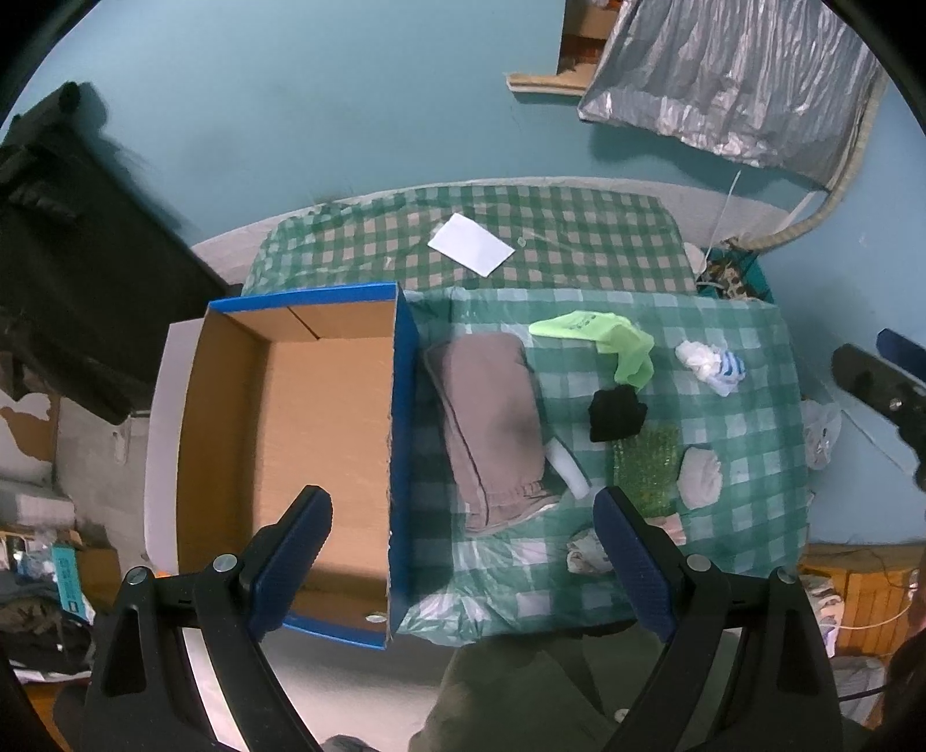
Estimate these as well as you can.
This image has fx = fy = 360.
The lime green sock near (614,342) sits 353 mm from the camera.
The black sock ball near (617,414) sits 315 mm from the camera.
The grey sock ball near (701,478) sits 299 mm from the camera.
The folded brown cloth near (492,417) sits 324 mm from the camera.
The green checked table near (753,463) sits 324 mm from the camera.
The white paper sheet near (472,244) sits 787 mm from the camera.
